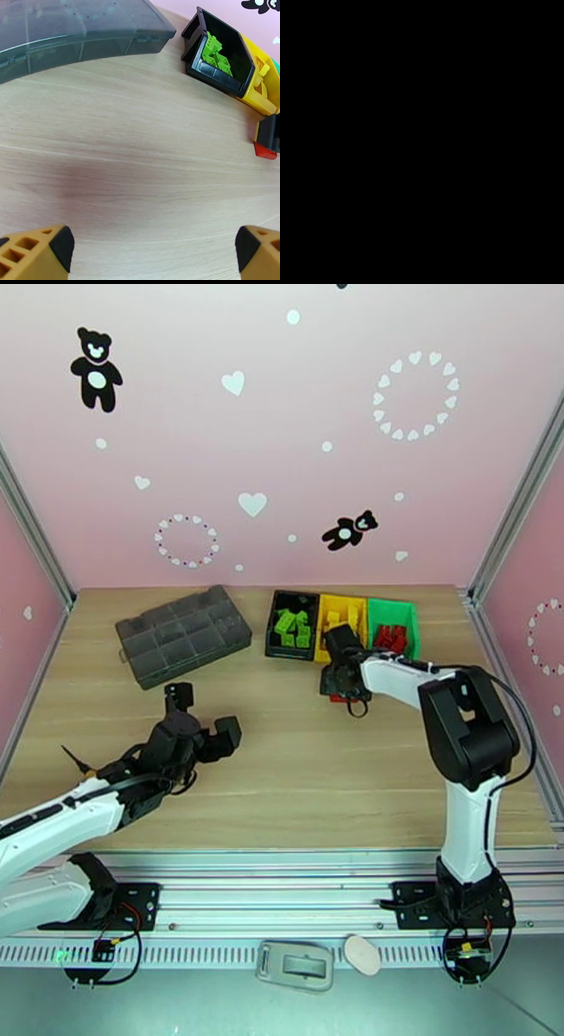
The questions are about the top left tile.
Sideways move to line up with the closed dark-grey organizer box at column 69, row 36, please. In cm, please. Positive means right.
-9.8
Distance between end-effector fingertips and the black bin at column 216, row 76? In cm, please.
27.3
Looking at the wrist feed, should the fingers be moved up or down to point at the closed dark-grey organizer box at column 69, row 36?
up
